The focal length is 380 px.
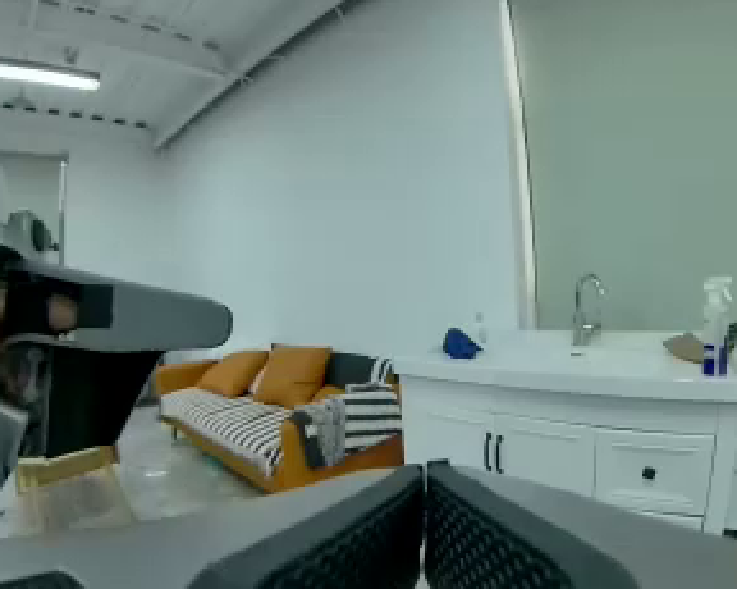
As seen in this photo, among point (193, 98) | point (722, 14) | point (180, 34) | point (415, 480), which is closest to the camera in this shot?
point (415, 480)

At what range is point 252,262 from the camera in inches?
110.48

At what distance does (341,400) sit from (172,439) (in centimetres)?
170.2

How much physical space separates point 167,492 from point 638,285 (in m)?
2.417

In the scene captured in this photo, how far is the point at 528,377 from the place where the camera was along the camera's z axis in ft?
3.069

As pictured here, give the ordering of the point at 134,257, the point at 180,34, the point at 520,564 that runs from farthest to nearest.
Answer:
the point at 134,257 > the point at 180,34 > the point at 520,564

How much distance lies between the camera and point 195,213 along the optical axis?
349.5 centimetres

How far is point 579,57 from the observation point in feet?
4.329

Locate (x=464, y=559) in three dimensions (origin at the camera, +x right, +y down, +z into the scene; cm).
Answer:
(2.3, 7.0, 8.7)

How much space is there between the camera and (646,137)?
118.0 cm

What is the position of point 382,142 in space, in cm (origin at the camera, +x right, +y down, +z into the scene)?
(6.0, -78.7, 189.2)

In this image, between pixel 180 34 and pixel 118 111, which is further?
pixel 118 111

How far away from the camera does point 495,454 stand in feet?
3.451

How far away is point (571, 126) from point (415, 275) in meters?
0.973

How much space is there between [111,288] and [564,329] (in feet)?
5.310

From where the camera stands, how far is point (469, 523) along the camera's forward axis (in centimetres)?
8.7

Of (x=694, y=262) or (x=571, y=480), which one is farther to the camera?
(x=694, y=262)

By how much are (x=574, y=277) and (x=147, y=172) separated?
14.075 feet

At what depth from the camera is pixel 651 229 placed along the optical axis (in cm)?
120.6

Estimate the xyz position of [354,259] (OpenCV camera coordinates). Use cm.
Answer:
(-7.8, -18.5, 207.0)

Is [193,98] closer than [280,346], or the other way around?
[280,346]

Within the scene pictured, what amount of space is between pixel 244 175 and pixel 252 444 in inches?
79.66

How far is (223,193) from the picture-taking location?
3092 millimetres
